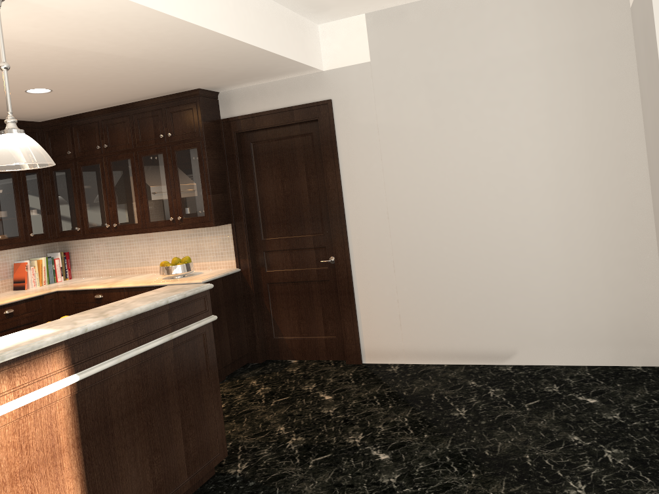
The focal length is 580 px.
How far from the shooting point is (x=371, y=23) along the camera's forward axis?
474cm

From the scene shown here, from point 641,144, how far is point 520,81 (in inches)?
38.4

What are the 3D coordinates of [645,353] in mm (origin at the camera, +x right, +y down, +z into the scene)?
(2306, 770, 4311)

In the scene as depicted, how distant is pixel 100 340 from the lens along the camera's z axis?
2624 millimetres

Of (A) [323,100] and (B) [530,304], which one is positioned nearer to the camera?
(B) [530,304]

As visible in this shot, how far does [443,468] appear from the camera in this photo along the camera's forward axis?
3217mm

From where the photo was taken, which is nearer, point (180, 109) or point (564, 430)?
point (564, 430)

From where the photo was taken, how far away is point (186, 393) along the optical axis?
3153 mm

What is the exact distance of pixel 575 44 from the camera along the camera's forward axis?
4172 mm

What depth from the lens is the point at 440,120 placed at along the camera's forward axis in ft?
15.2

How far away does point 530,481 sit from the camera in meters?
2.98

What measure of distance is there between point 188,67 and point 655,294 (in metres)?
3.82

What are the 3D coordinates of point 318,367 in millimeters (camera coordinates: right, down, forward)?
(-95, 1058, 5233)

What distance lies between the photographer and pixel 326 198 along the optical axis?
5.20m

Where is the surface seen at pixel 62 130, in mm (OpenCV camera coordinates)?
(-2718, -1179, 5811)

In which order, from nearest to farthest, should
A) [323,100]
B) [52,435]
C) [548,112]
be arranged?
[52,435], [548,112], [323,100]

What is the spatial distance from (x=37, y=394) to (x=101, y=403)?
0.37m

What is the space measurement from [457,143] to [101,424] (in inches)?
129

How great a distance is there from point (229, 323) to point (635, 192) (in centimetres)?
351

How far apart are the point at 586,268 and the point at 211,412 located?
2.89 metres

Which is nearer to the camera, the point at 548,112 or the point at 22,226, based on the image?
the point at 548,112

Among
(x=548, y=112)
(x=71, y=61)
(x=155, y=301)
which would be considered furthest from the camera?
(x=548, y=112)

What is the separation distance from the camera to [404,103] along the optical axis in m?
4.73
